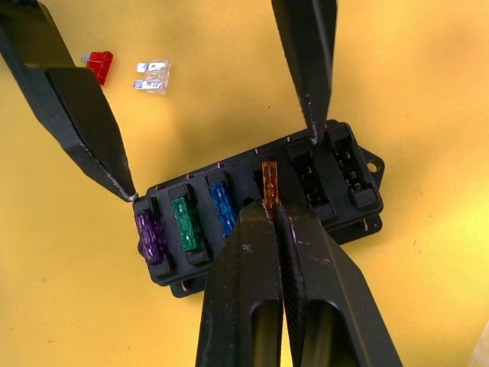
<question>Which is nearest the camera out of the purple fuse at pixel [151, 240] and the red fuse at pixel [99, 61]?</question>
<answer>The purple fuse, by the look of it.</answer>
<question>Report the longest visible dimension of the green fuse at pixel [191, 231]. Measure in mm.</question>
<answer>21 millimeters.</answer>
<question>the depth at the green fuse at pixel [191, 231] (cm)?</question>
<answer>Around 11.2 centimeters.</answer>
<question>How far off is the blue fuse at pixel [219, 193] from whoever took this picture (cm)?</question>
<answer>About 11.3 centimeters.</answer>
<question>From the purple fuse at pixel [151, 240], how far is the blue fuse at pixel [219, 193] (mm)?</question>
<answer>Looks like 32 millimeters.</answer>
